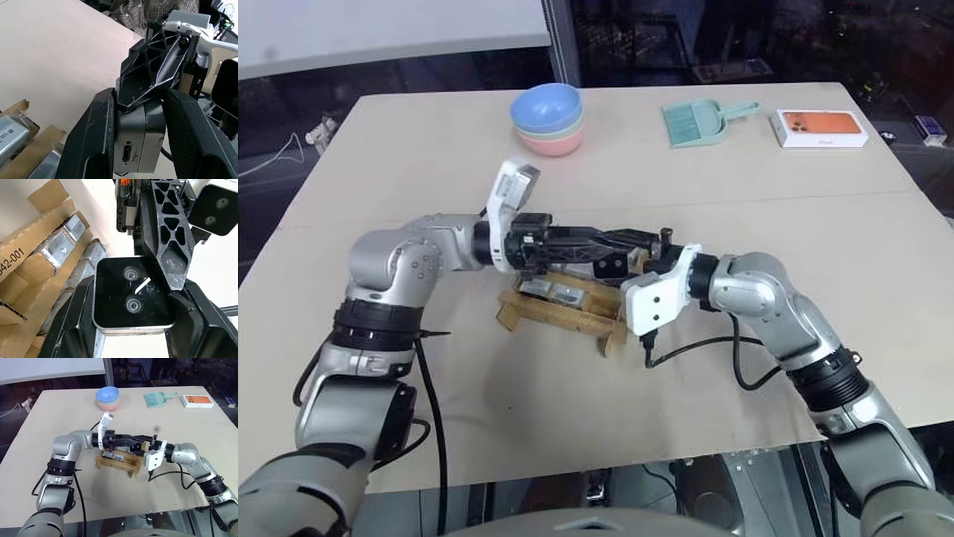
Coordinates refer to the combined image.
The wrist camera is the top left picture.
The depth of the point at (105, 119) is 2.7 inches.
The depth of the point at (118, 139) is 3.3 inches.
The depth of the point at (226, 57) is 5.6 inches.
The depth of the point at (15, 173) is 5.2 inches.
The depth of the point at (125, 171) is 3.8 inches.
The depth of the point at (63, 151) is 2.4 inches.
